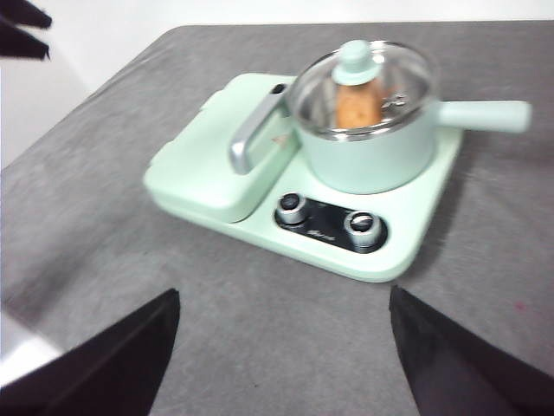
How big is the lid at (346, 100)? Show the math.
True size ≈ 15.1 cm
Opposite edges: (303, 126), (423, 55)
Size in pixels = √((423 − 303)² + (126 − 55)²) = 139 px
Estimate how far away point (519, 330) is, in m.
0.356
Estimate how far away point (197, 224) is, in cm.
51.7
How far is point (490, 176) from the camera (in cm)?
47.4
